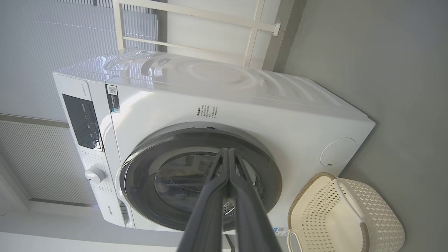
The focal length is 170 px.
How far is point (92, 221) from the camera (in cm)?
150.9
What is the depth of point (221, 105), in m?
0.383
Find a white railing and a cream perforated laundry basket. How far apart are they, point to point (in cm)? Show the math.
White railing: at (254, 23), depth ~ 94.5 cm
Cream perforated laundry basket: at (343, 221), depth ~ 52.5 cm
Offset across the image ~ 89.1 cm
Depth offset = 94.5 - 52.5 = 42.0 cm
Distance = sqrt(offset across the image**2 + depth offset**2) = sqrt(89.1**2 + 42.0**2) = 98.5 cm
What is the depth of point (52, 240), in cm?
131.8
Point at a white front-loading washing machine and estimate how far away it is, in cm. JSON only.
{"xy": [161, 107], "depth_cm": 37.9}
